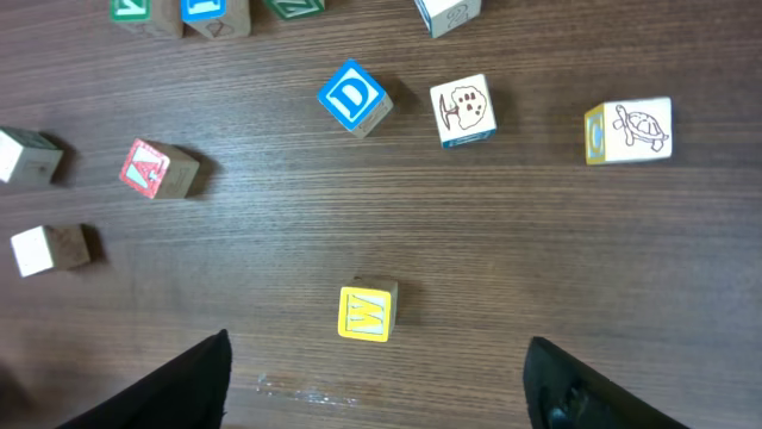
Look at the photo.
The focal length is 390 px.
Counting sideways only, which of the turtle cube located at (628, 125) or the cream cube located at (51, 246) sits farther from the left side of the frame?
the turtle cube
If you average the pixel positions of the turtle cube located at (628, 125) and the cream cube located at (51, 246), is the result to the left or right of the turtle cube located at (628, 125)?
left
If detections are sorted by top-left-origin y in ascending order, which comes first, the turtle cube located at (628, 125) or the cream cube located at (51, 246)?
the turtle cube
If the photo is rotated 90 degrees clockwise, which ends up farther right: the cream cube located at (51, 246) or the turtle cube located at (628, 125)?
the turtle cube
